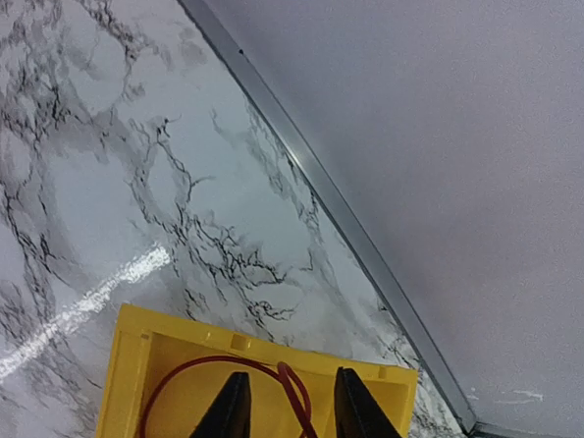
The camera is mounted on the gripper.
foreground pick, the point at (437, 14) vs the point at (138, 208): The point at (437, 14)
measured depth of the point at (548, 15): 11.4 cm
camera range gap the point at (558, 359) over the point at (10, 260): 5.1 cm
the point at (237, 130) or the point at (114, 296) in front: The point at (114, 296)
